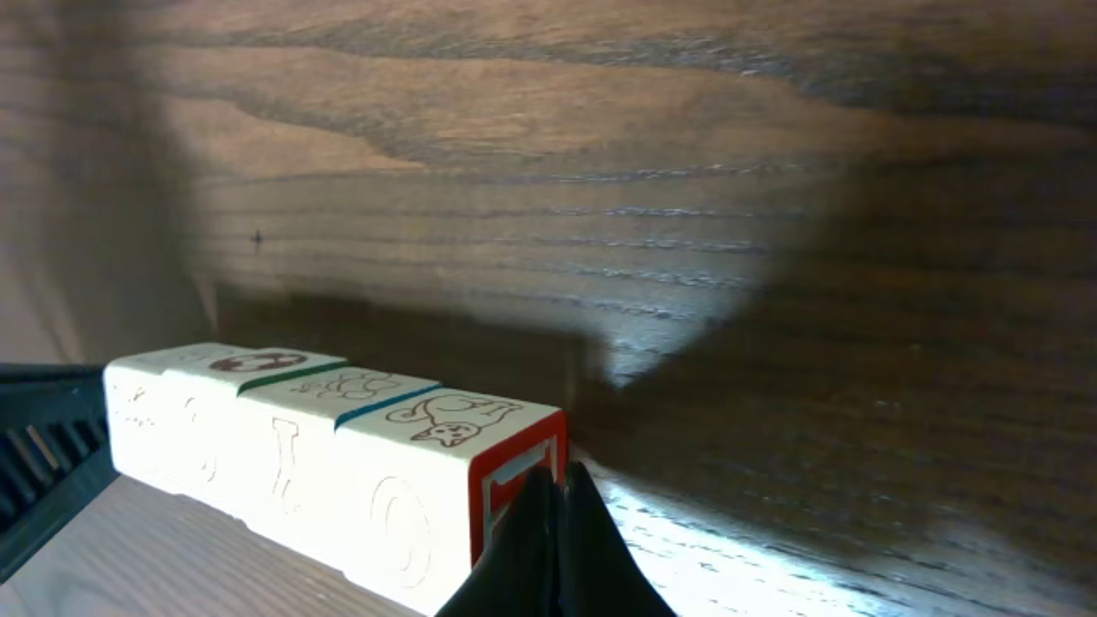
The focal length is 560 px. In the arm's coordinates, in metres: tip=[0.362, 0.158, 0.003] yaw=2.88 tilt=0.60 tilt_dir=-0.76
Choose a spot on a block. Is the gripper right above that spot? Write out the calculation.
Block: pixel (439, 453)
Going straight down, the gripper lands at: (579, 479)
Gap right in the image ~ -0.012 m
Gap up in the image ~ 0.012 m
Image right, in the arm's axes = (cos(yaw), sin(yaw)) = (cos(2.88), sin(2.88)) = (-0.966, 0.259)
Image up, in the arm's axes = (-sin(yaw), cos(yaw)) = (-0.259, -0.966)
Move = gap right * image right + gap up * image up = -0.012 * (-0.966, 0.259) + 0.012 * (-0.259, -0.966) = (0.008, -0.015) m
New position = tip + move = (0.362, 0.158) + (0.008, -0.015) = (0.370, 0.143) m
Distance to move = sqrt(0.008**2 + (-0.015)**2) = 0.017 m
Lined up (within 0.02 m)? 0.017 < 0.02, so yes
